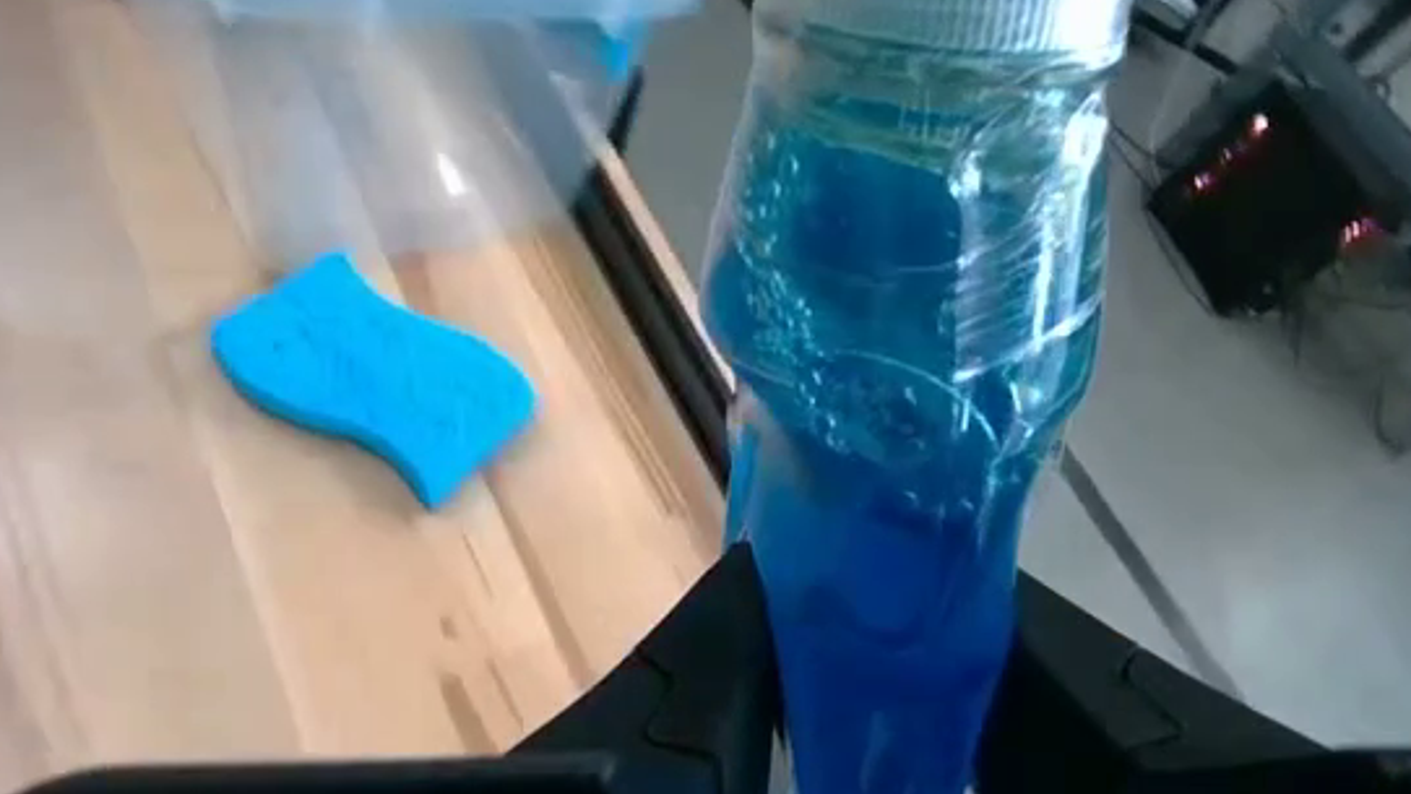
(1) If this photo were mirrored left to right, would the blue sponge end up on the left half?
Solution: no
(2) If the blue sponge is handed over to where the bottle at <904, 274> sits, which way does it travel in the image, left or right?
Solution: right
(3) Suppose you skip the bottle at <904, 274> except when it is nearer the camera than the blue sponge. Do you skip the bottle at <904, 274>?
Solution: no
